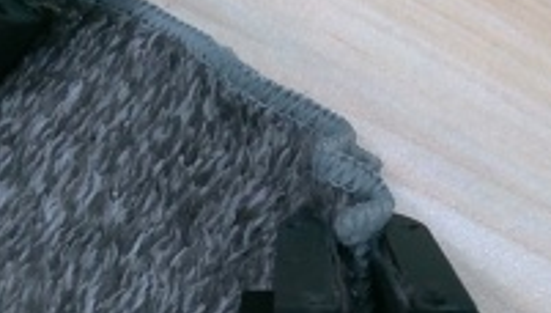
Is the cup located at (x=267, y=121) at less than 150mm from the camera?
No cup in view, so I can't say.
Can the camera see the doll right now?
no
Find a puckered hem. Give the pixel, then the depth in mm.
(x=360, y=196), 90mm
